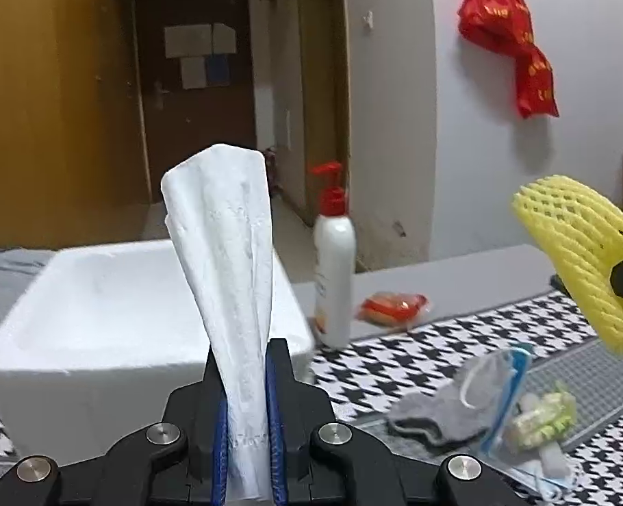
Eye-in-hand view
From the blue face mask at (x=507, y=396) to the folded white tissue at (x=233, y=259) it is 27.3 cm.
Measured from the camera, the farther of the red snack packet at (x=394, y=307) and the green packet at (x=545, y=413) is the red snack packet.
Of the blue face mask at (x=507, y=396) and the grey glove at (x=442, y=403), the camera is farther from the grey glove.
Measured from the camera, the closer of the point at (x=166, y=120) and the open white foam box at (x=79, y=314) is the open white foam box at (x=79, y=314).
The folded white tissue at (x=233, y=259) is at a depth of 11.9 cm.
